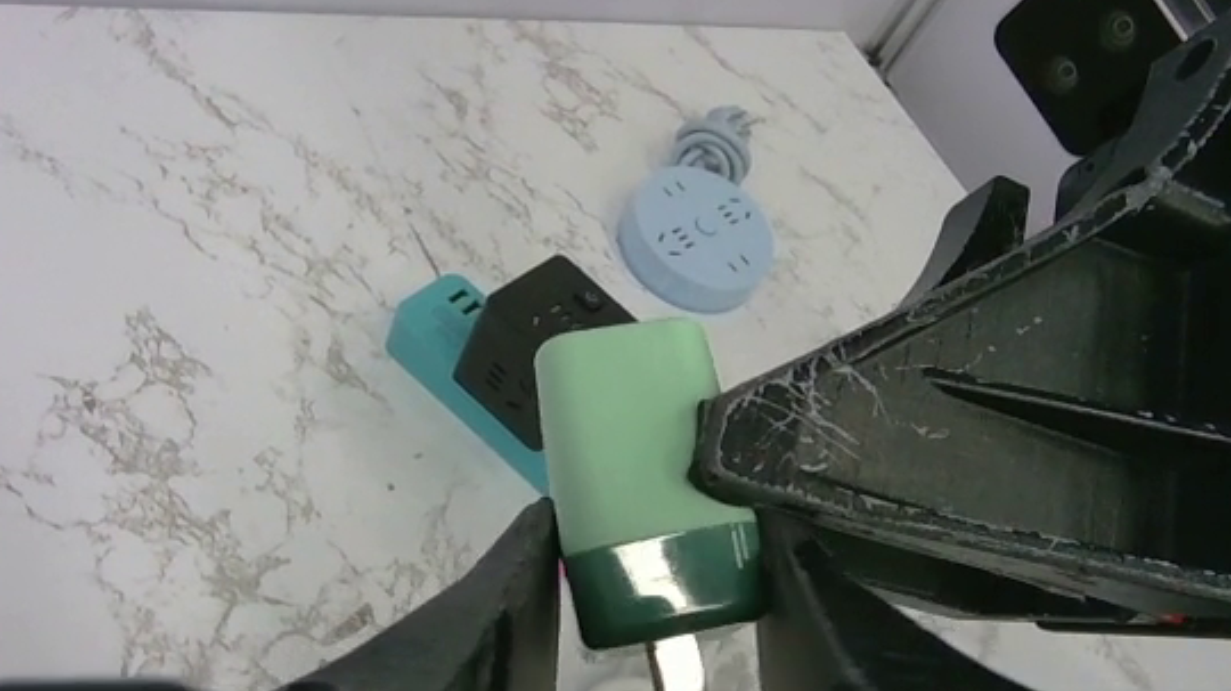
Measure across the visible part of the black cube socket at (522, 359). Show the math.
Actual span ≈ 8.1 cm
Edge pixels: (487, 408), (586, 274)
Apparent span = √((586 - 487)² + (408 - 274)²) = 167 px
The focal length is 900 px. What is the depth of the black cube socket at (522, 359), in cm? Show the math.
Depth = focal length · actual span / apparent span = 900 · 8.1 / 167 = 43.7 cm
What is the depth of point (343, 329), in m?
0.470
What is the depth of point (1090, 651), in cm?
56.9
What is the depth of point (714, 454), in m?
0.120
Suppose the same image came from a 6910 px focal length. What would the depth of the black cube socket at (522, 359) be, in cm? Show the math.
Depth = focal length · actual span / apparent span = 6910 · 8.1 / 167 = 335.2 cm
